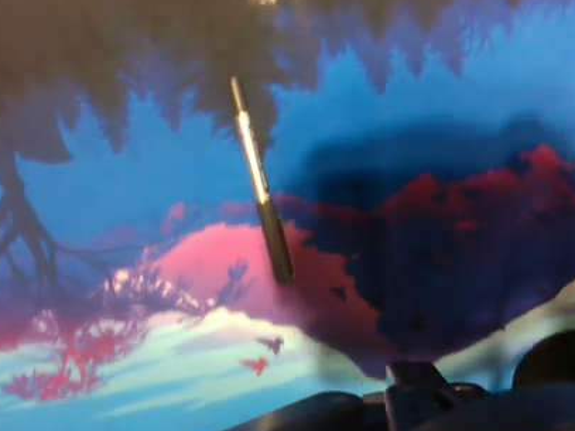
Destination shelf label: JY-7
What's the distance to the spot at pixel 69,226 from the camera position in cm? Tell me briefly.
The spot at pixel 69,226 is at a depth of 42.1 centimeters.
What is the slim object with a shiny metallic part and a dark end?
It looks like a pen.
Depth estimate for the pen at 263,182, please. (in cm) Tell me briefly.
From the lens, the pen at 263,182 is about 41.2 centimeters away.
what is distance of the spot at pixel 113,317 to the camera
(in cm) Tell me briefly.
The range from the camera to the spot at pixel 113,317 is 43.7 centimeters.
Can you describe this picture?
A slim, shiny object lies on a colourful surface printed with trees, birds and a pink and blue landscape, with dark gripper parts at the bottom edge.
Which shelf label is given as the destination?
JY-7
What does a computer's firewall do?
Filters network traffic to block unwanted connections.
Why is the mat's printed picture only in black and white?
It isn't; it's brightly coloured.
